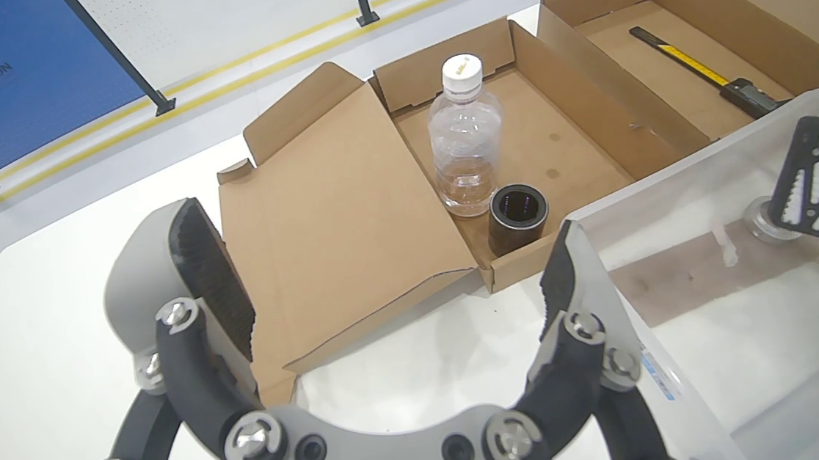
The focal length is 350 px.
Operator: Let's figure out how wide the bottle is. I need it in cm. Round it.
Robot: 6
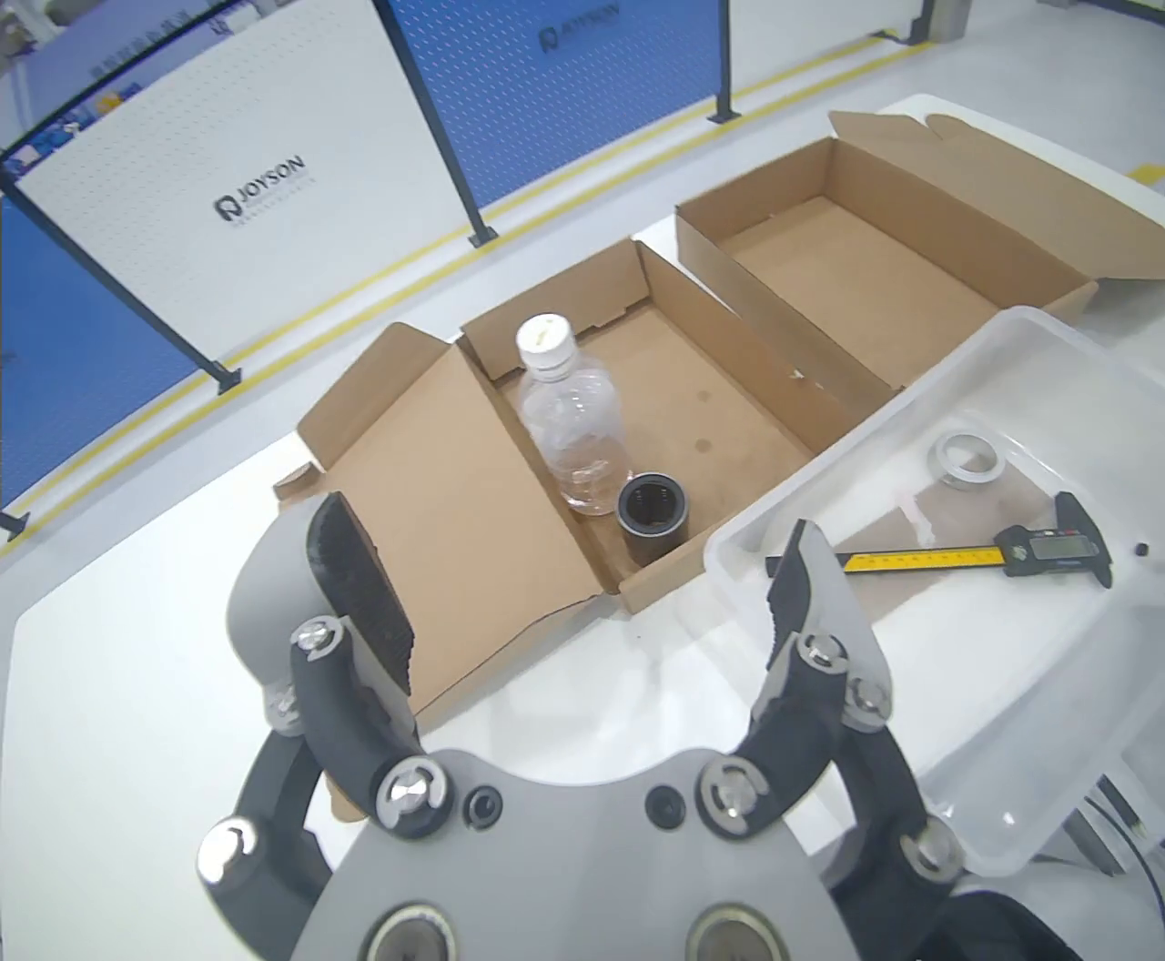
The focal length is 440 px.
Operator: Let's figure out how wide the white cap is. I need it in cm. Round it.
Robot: 3
